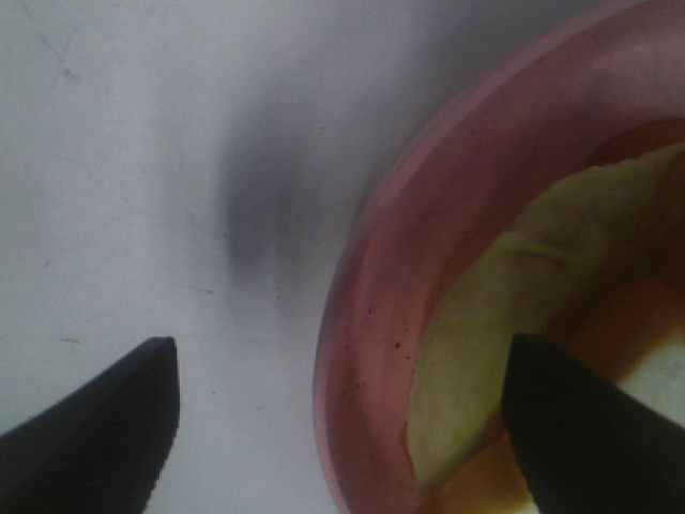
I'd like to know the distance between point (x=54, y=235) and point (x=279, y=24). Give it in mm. Best guess: 87 millimeters.
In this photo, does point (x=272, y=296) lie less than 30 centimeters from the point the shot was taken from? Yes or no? yes
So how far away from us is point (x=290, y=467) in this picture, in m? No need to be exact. 0.19 meters or so.
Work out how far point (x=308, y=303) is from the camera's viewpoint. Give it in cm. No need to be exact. 17 centimeters or so.
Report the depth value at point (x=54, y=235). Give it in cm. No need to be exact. It's about 15 centimeters away.
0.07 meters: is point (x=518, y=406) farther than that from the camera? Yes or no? yes
